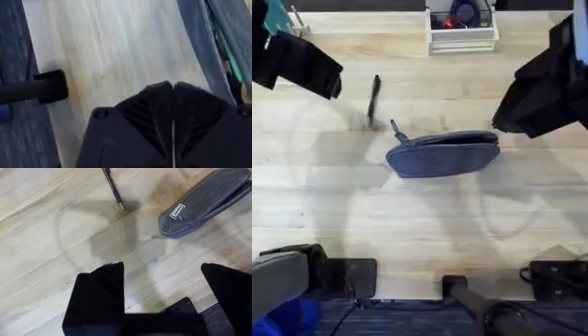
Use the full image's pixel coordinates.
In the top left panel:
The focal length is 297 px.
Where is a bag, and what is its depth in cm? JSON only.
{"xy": [220, 16], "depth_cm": 33.7}
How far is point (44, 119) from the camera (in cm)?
135.9
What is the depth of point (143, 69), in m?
0.442
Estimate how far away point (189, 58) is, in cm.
43.1
